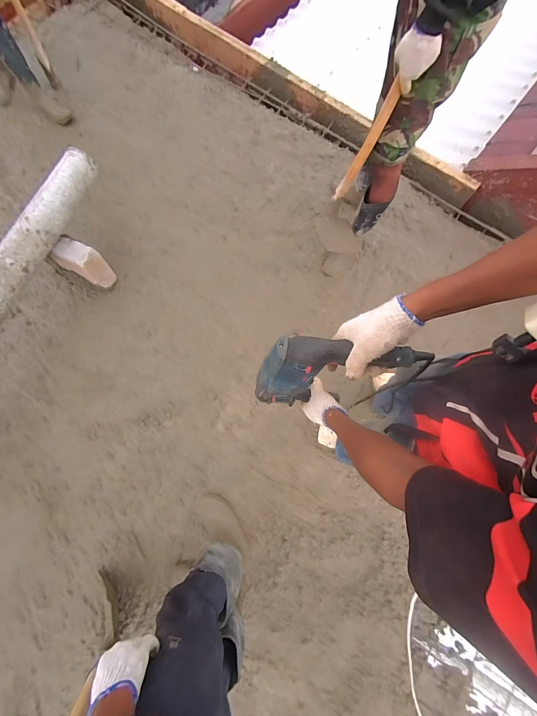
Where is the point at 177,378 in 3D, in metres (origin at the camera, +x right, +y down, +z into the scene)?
(-0.409, 0.093, 1.331)

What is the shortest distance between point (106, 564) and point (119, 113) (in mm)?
2311

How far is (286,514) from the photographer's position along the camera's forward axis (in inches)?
47.47

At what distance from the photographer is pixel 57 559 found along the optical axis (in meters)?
1.119

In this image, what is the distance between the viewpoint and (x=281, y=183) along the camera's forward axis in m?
1.614

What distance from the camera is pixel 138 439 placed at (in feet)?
4.100

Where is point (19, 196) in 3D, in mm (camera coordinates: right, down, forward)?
(-1200, -780, 1421)

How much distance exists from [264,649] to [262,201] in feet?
6.480

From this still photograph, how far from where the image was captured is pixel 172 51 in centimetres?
178.4

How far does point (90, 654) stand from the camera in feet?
3.406

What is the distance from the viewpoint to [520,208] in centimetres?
149.1

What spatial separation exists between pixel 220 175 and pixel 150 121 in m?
0.575

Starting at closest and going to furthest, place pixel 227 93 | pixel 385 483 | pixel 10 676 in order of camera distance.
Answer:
pixel 385 483, pixel 10 676, pixel 227 93

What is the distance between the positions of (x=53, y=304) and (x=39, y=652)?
1.339m

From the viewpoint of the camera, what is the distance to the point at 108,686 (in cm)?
44.5

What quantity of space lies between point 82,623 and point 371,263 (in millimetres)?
1939

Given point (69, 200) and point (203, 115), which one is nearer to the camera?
point (69, 200)

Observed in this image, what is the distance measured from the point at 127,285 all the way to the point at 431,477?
1482 millimetres

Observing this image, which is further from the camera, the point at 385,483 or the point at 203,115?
the point at 203,115

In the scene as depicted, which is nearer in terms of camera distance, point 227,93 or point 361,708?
point 361,708

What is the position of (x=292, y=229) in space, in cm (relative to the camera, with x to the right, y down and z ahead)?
(12.9, -68.3, 156.7)

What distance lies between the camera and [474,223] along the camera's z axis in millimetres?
1612

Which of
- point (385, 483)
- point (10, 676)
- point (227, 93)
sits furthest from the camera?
point (227, 93)
